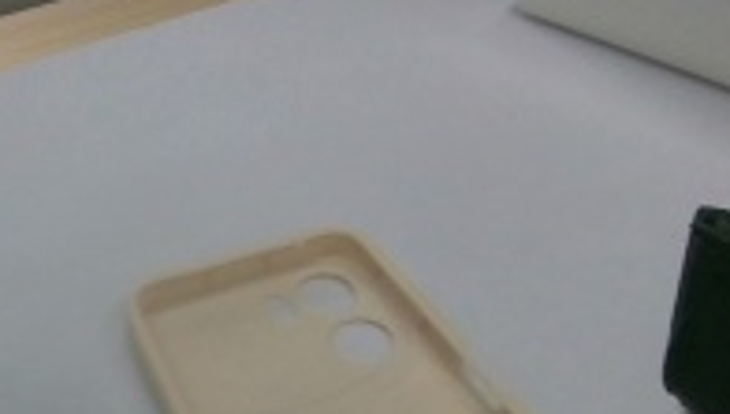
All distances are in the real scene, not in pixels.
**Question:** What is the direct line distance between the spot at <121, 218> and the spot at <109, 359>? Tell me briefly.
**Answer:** Looks like 64 mm.

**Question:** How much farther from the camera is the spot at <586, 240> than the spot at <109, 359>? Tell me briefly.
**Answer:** About 73 mm further away.

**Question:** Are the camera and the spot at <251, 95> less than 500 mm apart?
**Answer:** Yes

